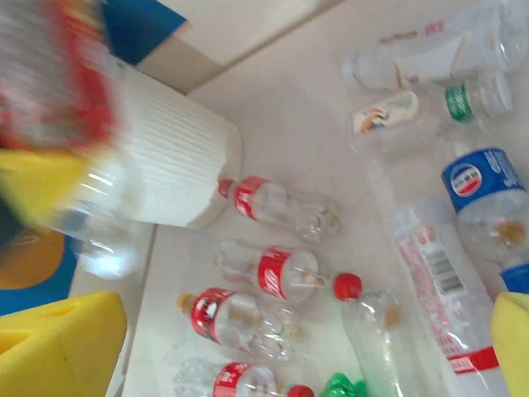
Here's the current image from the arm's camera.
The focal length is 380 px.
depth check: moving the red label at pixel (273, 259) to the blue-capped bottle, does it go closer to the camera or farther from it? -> Closer.
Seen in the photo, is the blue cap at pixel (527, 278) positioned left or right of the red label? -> Right.
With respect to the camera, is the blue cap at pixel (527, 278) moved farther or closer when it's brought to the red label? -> Farther.
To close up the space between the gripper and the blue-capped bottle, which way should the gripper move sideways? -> Right.
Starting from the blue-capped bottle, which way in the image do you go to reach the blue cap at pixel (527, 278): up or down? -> Down.
